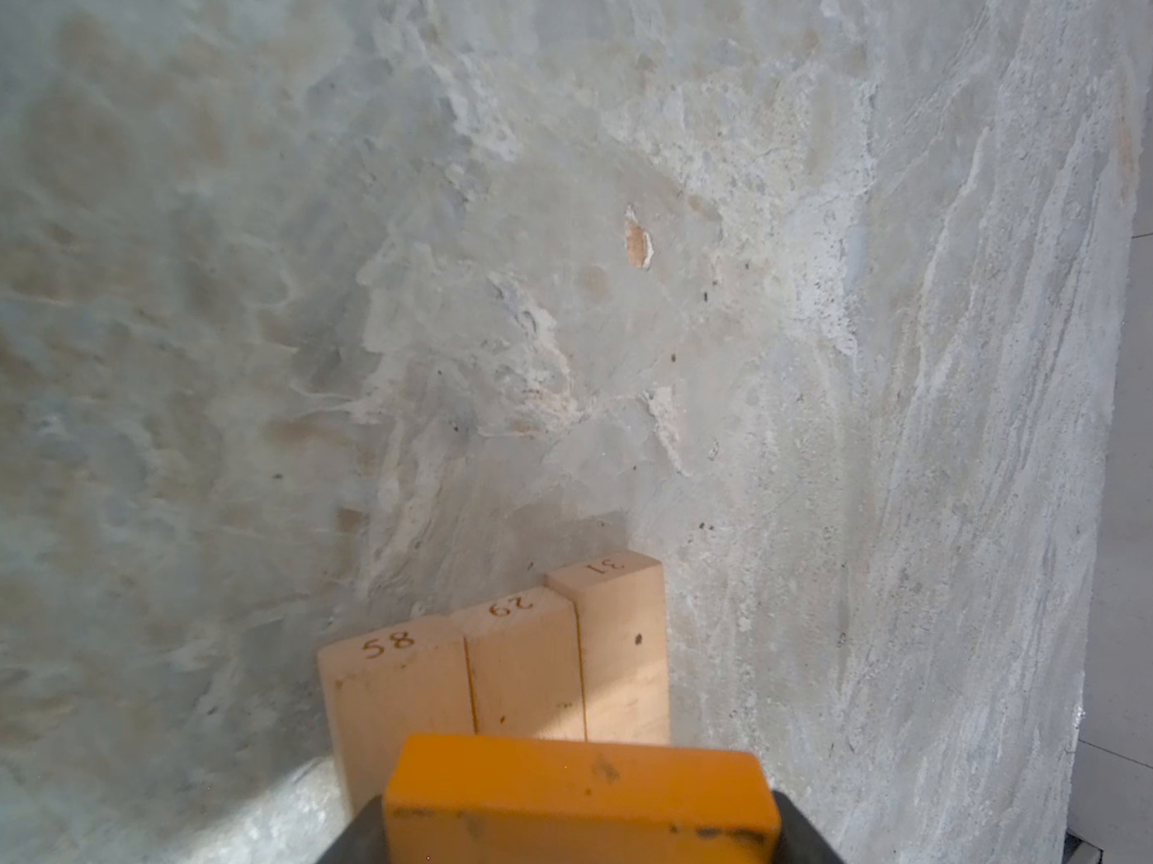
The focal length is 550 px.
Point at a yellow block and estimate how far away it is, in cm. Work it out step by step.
Pixel: (606, 847)
Edge pixels: (386, 832), (770, 859)
Span in the image = sqrt((770 - 386)^2 + (859 - 832)^2) = 385 px
True span: about 5.6 cm
Depth = focal length * true span / span in the image = 550 * 5.6 / 385 = 8.0 cm
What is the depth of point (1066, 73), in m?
0.232
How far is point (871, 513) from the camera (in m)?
0.200
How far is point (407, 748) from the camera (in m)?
0.089
